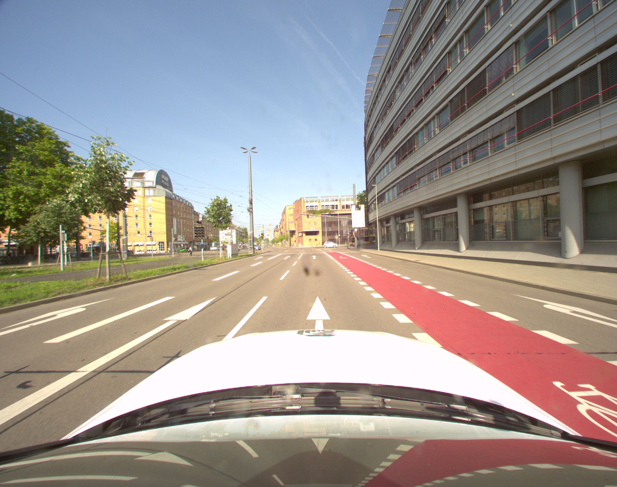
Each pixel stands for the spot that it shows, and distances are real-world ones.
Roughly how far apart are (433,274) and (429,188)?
1011 cm

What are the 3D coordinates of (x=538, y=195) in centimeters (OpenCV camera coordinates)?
(1093, -225, 1119)

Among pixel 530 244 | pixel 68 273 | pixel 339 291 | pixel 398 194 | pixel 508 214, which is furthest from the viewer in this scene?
pixel 398 194

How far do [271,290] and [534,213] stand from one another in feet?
45.1

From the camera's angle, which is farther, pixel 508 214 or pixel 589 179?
pixel 508 214

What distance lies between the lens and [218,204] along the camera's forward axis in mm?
21043

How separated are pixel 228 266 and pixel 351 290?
33.7 feet

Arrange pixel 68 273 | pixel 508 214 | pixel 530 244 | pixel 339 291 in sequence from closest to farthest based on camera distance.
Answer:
pixel 339 291
pixel 530 244
pixel 508 214
pixel 68 273

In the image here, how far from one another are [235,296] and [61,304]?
4.46 m

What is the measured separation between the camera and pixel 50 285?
10.3m

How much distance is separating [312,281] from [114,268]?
762 inches

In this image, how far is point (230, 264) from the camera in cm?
1751

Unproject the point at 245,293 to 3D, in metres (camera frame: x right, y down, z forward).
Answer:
(-2.04, 1.53, 6.96)

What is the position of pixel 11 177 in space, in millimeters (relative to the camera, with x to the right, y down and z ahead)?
(-36770, -7864, 28192)

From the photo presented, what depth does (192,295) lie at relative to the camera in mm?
6832

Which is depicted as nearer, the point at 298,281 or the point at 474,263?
the point at 298,281

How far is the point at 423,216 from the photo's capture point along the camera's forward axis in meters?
21.3

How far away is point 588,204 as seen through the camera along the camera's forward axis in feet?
31.6

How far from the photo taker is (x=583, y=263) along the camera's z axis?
29.2ft

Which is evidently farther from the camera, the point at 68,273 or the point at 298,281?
the point at 68,273

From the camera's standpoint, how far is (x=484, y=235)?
581 inches

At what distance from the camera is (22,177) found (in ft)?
94.0

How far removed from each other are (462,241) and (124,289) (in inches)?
716
